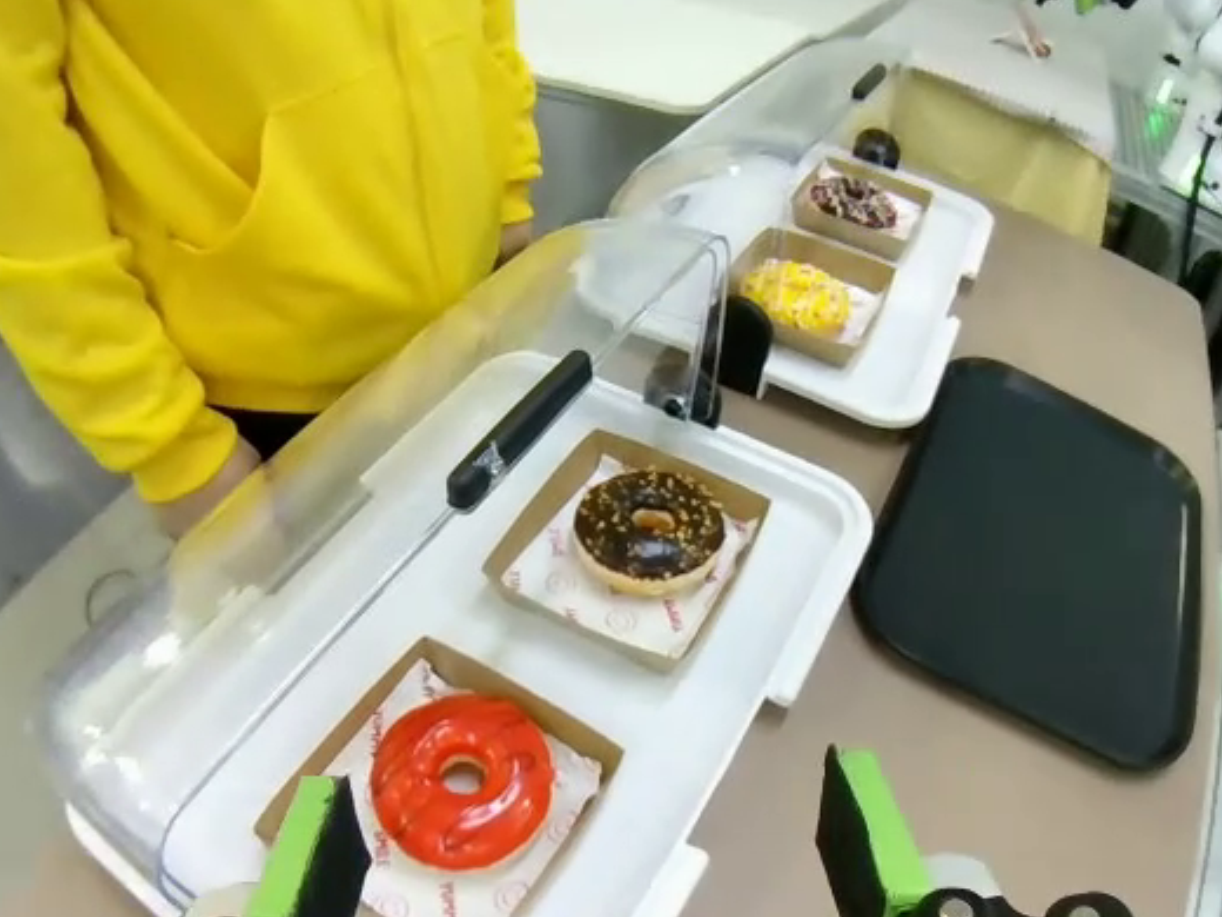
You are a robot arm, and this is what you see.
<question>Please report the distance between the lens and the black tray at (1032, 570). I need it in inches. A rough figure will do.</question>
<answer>about 21 inches</answer>
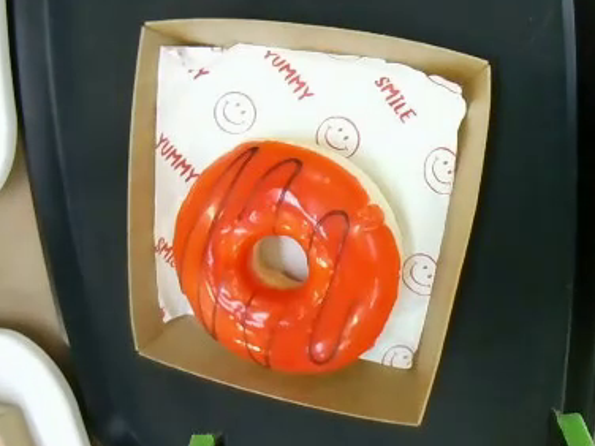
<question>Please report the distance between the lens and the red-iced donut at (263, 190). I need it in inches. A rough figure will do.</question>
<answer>about 8 inches</answer>
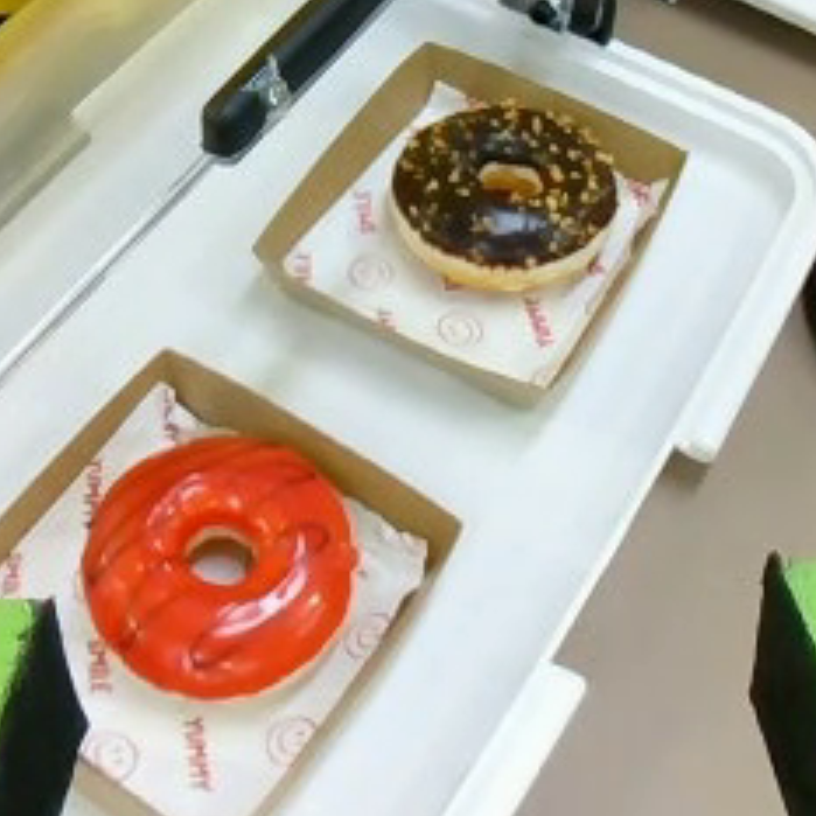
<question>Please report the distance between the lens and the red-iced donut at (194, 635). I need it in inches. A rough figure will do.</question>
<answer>about 15 inches</answer>
